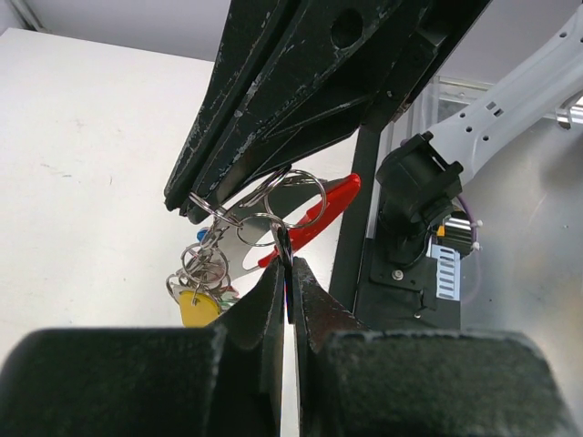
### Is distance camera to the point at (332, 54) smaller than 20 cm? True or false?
true

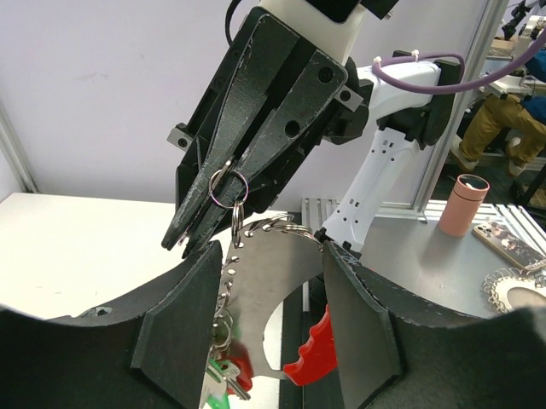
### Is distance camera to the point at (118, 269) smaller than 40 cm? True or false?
false

